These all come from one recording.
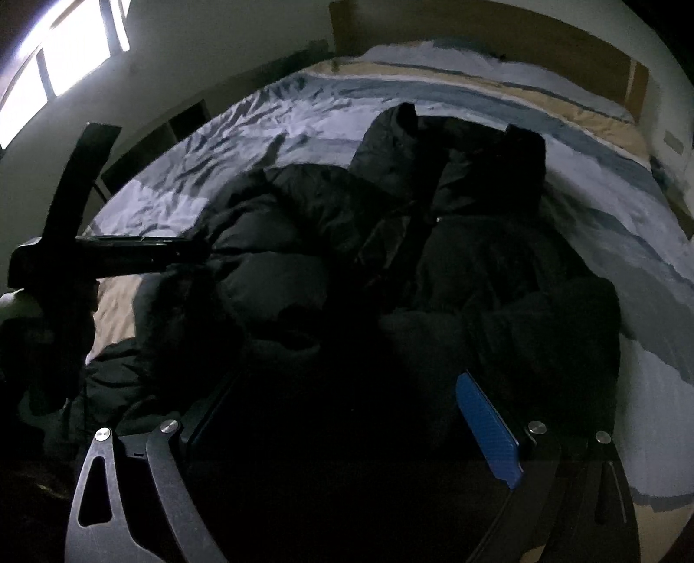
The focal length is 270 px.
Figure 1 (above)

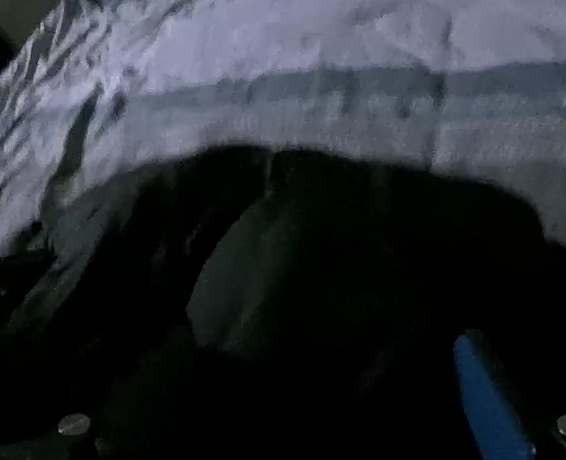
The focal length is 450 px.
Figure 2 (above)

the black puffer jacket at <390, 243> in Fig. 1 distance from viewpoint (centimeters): 28
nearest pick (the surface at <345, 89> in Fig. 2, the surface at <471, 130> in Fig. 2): surface at <471, 130> in Fig. 2
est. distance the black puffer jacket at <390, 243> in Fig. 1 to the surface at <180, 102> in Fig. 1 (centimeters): 168
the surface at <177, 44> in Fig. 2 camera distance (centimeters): 58
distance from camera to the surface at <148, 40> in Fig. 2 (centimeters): 63
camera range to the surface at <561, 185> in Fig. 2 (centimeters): 26
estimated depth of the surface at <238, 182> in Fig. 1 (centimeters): 30
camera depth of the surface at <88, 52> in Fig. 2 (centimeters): 72
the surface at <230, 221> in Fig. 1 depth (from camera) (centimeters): 26
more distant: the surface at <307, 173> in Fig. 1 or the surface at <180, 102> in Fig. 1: surface at <180, 102> in Fig. 1
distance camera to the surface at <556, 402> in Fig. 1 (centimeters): 12
